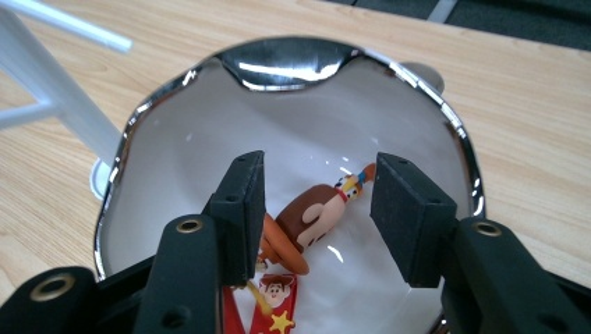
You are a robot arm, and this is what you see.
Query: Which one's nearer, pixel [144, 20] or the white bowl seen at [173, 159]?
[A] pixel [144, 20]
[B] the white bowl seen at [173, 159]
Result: B
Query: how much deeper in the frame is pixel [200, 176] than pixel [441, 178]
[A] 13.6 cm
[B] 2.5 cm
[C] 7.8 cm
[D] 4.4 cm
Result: D
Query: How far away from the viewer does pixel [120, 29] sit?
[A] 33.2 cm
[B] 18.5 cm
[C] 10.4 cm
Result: A
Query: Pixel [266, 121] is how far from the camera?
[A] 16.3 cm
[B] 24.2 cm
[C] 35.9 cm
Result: A
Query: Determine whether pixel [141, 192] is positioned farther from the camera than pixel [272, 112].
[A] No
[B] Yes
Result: A
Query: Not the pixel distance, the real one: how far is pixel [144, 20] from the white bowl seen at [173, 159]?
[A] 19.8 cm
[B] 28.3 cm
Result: B
